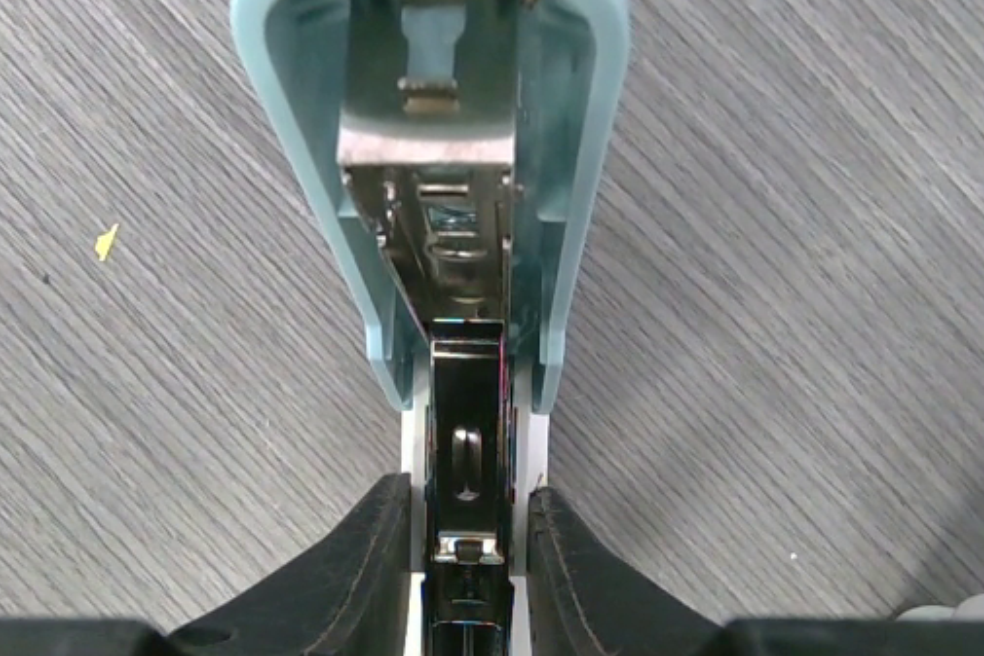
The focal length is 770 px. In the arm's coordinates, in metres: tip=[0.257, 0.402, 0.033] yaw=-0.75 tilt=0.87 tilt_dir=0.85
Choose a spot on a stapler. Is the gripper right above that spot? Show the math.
Stapler: pixel (437, 80)
Where the gripper would land: (468, 501)
Gap right in the image ≈ 0.001 m
Gap up in the image ≈ 0.046 m
Image right, in the arm's axes = (cos(yaw), sin(yaw)) = (cos(-0.75), sin(-0.75)) = (0.732, -0.682)
Image up, in the arm's axes = (-sin(yaw), cos(yaw)) = (0.682, 0.732)
Move = gap right × image right + gap up × image up = 0.001 × (0.732, -0.682) + 0.046 × (0.682, 0.732) = (0.032, 0.033) m
New position = tip + move = (0.257, 0.402) + (0.032, 0.033) = (0.289, 0.435) m
Distance to move = √(0.032² + 0.033²) = 0.046 m
Lined up (within 0.02 m)? 0.046 ≥ 0.02, so no
